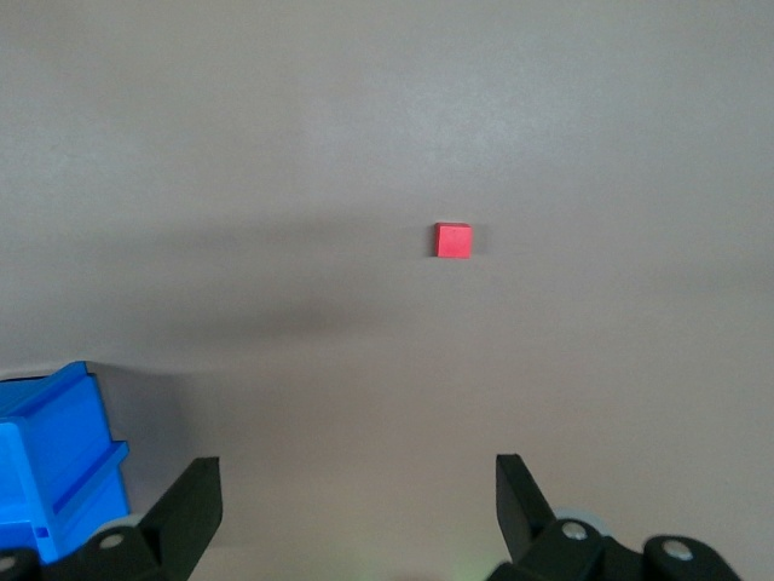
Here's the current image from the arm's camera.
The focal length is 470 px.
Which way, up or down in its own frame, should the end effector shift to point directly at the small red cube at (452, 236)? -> up
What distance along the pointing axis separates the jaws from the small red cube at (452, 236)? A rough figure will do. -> roughly 14 inches
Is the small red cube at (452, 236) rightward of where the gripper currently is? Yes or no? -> yes
